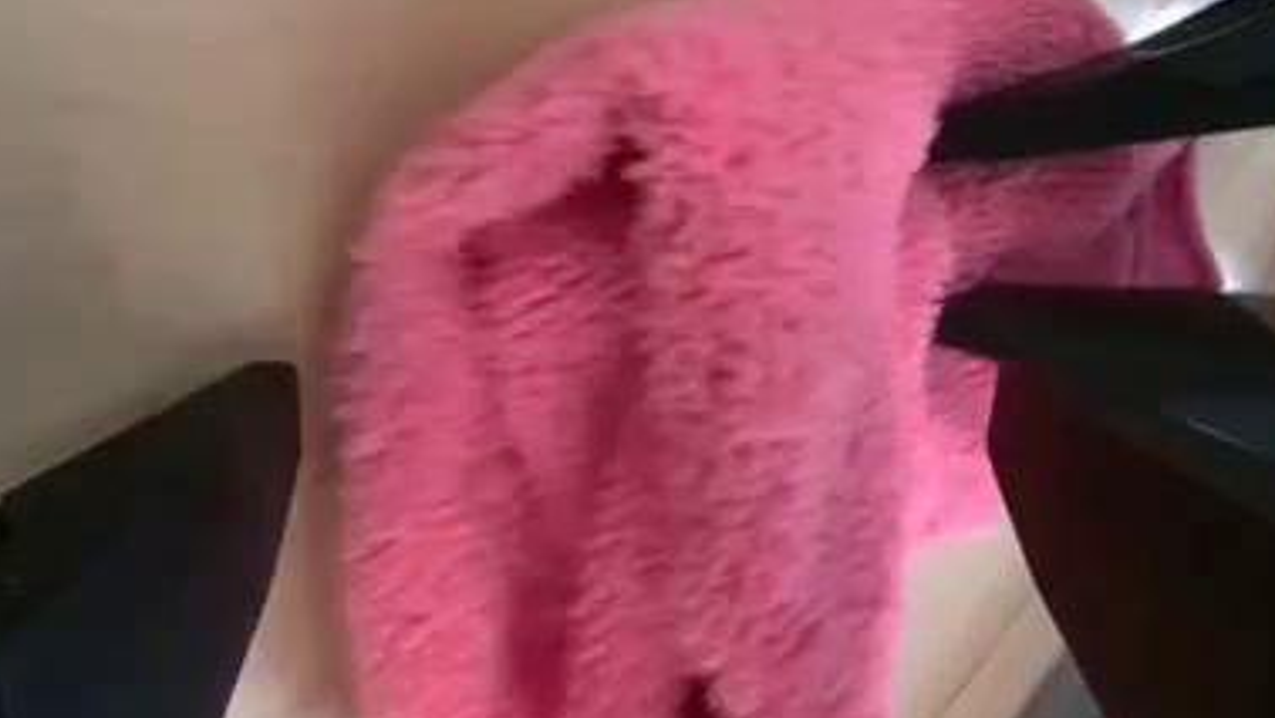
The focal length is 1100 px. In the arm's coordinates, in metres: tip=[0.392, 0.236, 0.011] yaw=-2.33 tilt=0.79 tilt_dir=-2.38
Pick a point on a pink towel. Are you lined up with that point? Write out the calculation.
Pink towel: at (635, 382)
Where the gripper would land, going straight down: (668, 403)
Gap right in the image ≈ 0.001 m
Gap up in the image ≈ 0.000 m
Image right, in the arm's axes = (cos(yaw), sin(yaw)) = (cos(-2.33), sin(-2.33)) = (-0.688, -0.725)
Image up, in the arm's axes = (-sin(yaw), cos(yaw)) = (0.725, -0.688)
Move = gap right · image right + gap up · image up = 0.001 · (-0.688, -0.725) + 0.000 · (0.725, -0.688) = (-0.001, -0.001) m
Target = tip + move = (0.392, 0.236) + (-0.001, -0.001) = (0.391, 0.235) m
Distance to move = √((-0.001)² + (-0.001)²) = 0.001 m
Lined up (within 0.02 m)? 0.001 < 0.02, so yes
